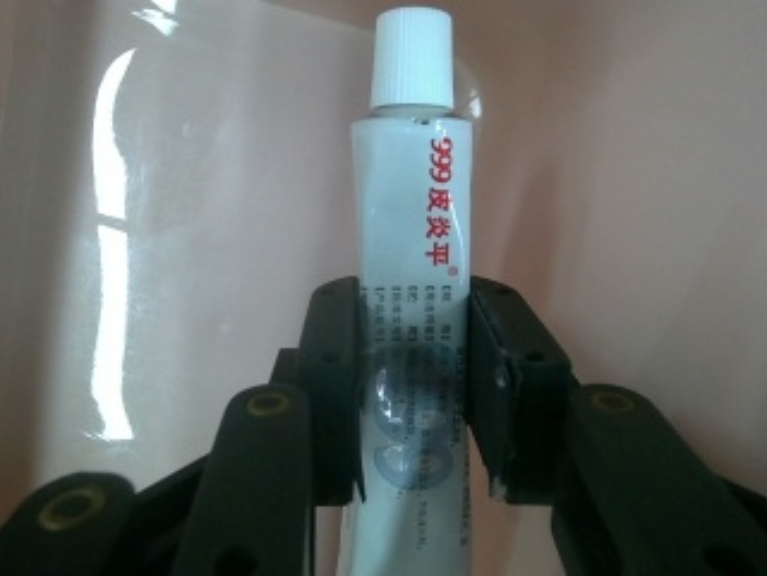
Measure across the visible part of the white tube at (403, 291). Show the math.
Actual size ≈ 1.9 cm
Edge pixels: (360, 291), (468, 291)
Size in the image = 468 - 360 = 108 px
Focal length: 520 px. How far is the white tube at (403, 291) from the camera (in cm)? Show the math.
Depth = focal length · actual size / size in the image = 520 · 1.9 / 108 = 9.1 cm
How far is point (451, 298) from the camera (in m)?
0.092
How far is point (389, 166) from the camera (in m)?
0.088
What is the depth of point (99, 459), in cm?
16.5
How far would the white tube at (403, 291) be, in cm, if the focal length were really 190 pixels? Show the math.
Depth = focal length · actual size / size in the image = 190 · 1.9 / 108 = 3.3 cm
